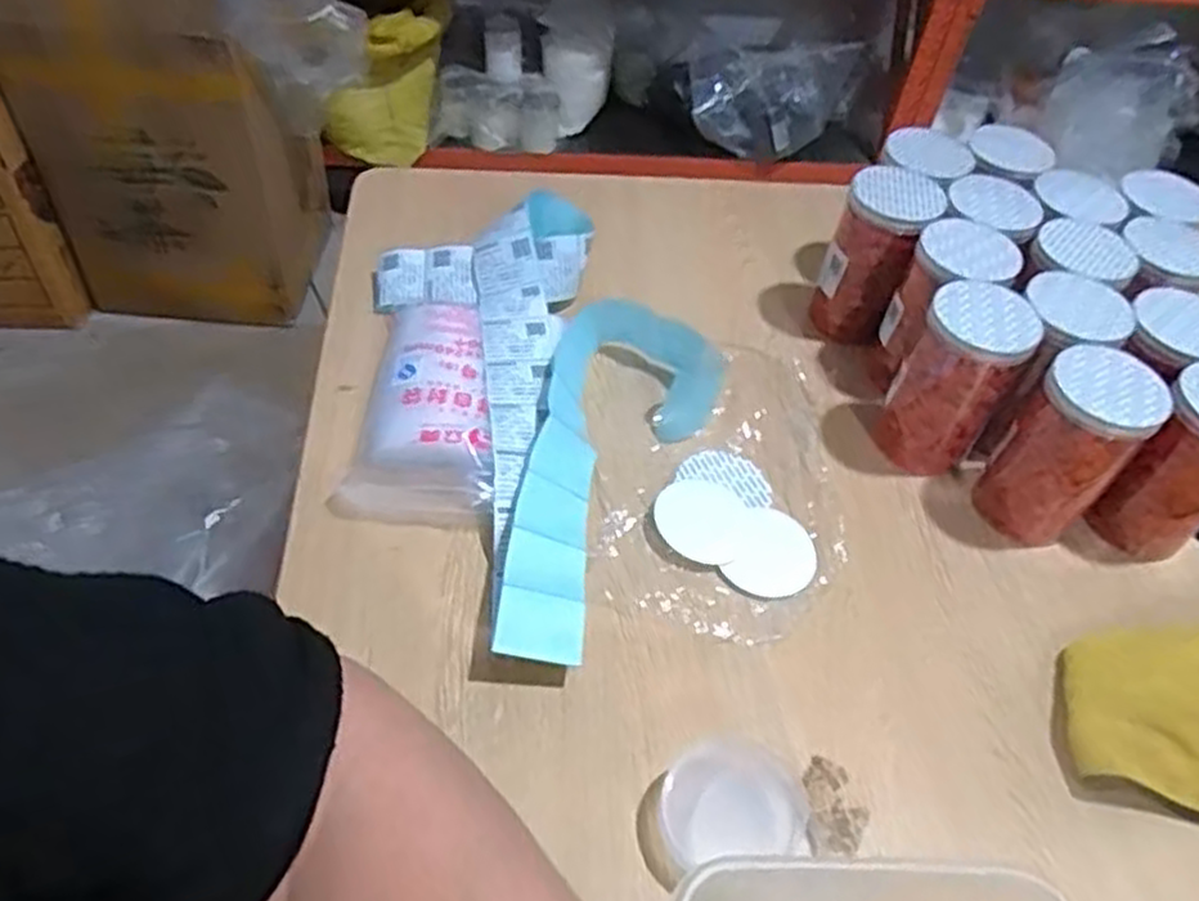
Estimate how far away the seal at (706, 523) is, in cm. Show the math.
Edges: (652, 512), (747, 512)
Actual span ≈ 7.7 cm
Span in pixels = 747 - 652 = 95 px
Focal length ≈ 890 px
Depth = focal length * actual span / span in pixels = 890 * 7.7 / 95 = 72.1 cm
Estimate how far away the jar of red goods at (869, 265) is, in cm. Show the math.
Edges: (914, 171), (819, 334)
Actual span ≈ 17.7 cm
Span in pixels = sqrt((914 - 819)^2 + (334 - 171)^2) = 189 px
Depth = focal length * actual span / span in pixels = 890 * 17.7 / 189 = 83.3 cm
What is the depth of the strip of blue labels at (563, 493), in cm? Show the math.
Edges: (661, 314), (515, 657)
Actual span ≈ 30.1 cm
Span in pixels = sqrt((661 - 515)^2 + (657 - 314)^2) = 373 px
Depth = focal length * actual span / span in pixels = 890 * 30.1 / 373 = 71.8 cm
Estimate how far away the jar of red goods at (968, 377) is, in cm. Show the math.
Edges: (1002, 287), (911, 475)
Actual span ≈ 17.5 cm
Span in pixels = sqrt((1002 - 911)^2 + (475 - 287)^2) = 209 px
Depth = focal length * actual span / span in pixels = 890 * 17.5 / 209 = 74.5 cm
